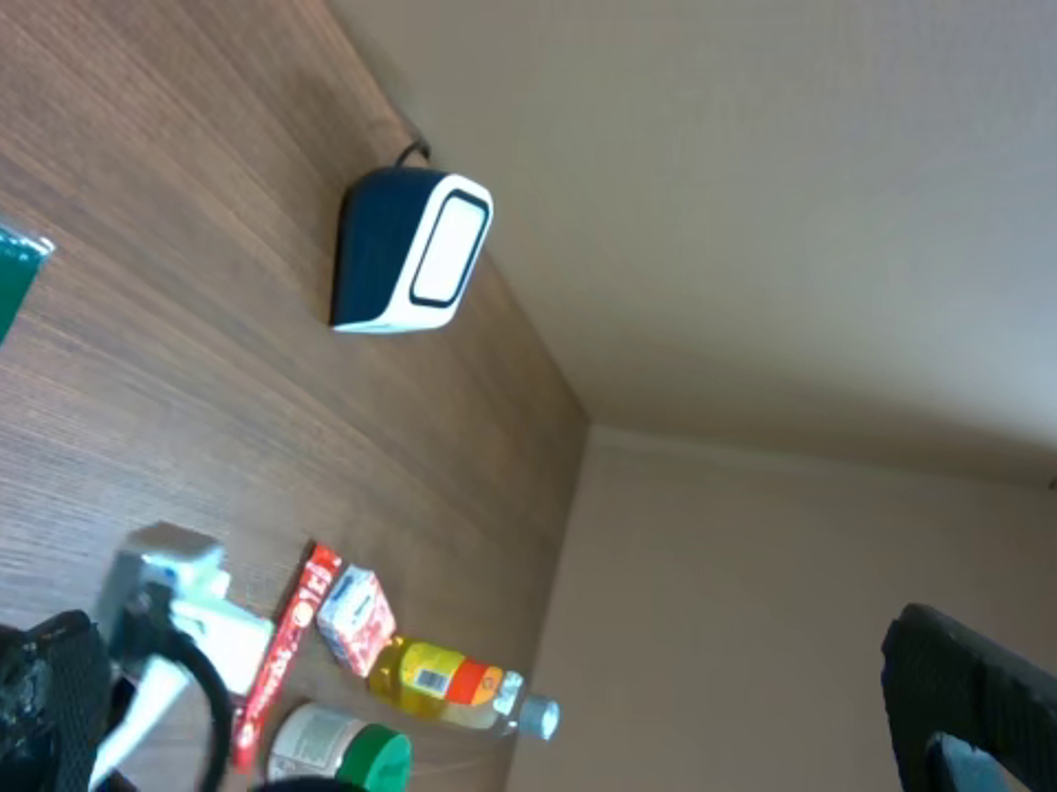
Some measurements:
Input: Any idea how wide the white barcode scanner @ [415, 212] is? Use centimeters. Roughly is fine. Tell me briefly.
Output: About 10 centimeters across.
Input: How far does the white barcode scanner @ [415, 212] lie from the point of view of this shot? Use centimeters. Roughly is fine. Answer in a sentence.
Output: I'd estimate 46 centimeters.
Input: Could you tell me how far apart the white barcode scanner @ [415, 212] and the small barcode @ [430, 680] really are? Use centimeters. Roughly is fine. Answer in a sentence.
Output: It comes to 39 centimeters.
